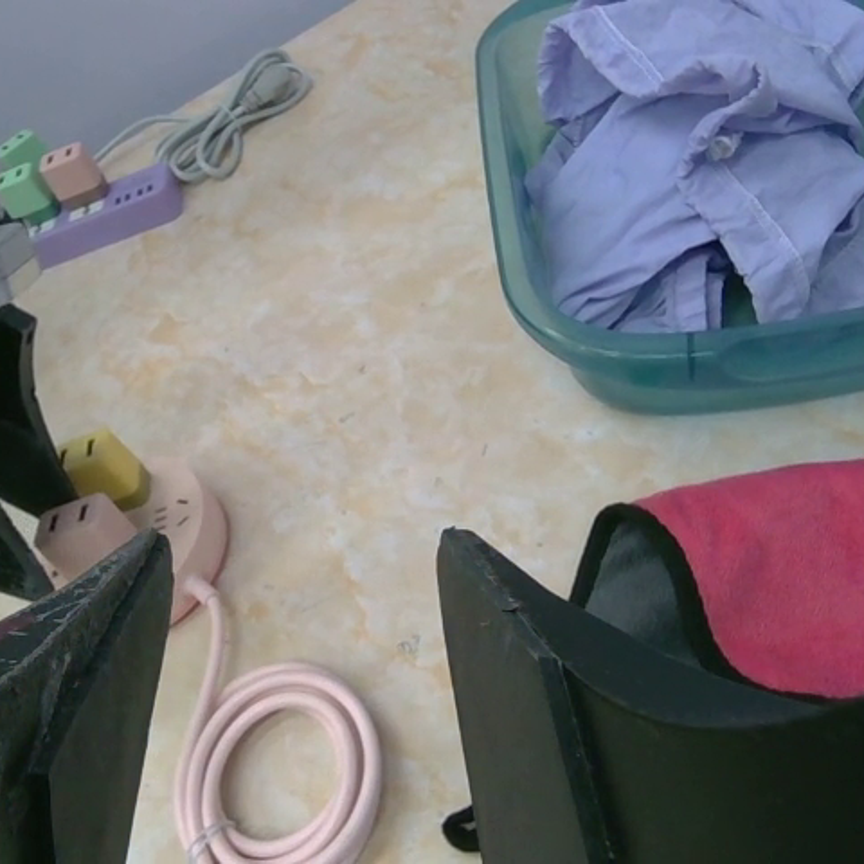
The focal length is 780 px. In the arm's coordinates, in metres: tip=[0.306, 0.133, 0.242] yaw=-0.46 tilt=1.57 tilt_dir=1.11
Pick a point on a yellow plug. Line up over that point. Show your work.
Yellow plug: at (103, 468)
Where the gripper would land: (485, 834)
Offset right in the picture ≈ -0.172 m
Offset up in the picture ≈ 0.178 m
Picture right, in the arm's axes = (cos(yaw), sin(yaw)) = (cos(-0.46), sin(-0.46)) = (0.896, -0.444)
Picture up, in the arm's axes = (-sin(yaw), cos(yaw)) = (0.444, 0.896)
Move = offset right × picture right + offset up × picture up = -0.172 × (0.896, -0.444) + 0.178 × (0.444, 0.896) = (-0.075, 0.236) m
Target = tip + move = (0.306, 0.133) + (-0.075, 0.236) = (0.231, 0.369) m
Length of the move = √((-0.075)² + 0.236²) = 0.248 m
Already lined up (within 0.02 m)? 0.248 ≥ 0.02, so no
